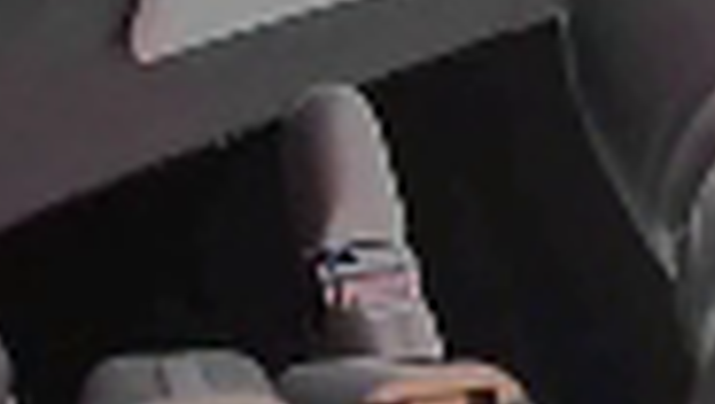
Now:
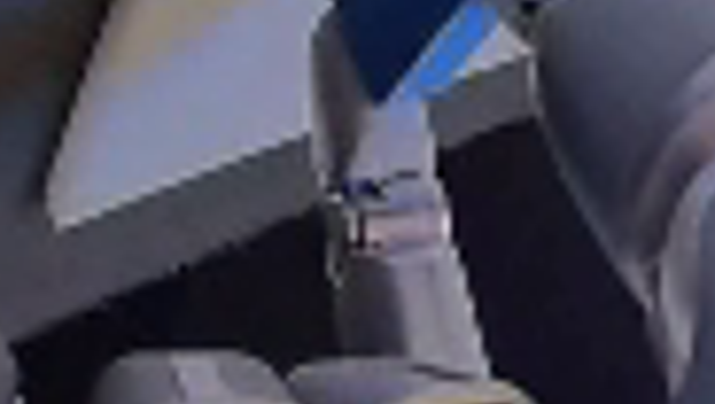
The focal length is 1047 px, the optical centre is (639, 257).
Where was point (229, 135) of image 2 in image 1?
[259, 6]
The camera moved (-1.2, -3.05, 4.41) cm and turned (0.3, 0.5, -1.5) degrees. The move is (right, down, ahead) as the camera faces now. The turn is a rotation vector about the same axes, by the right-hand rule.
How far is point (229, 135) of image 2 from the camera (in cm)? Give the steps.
Match in image 1: (259, 6)
Lens distortion: too large to triangulate
Depth by eye ≈ 19.6 cm
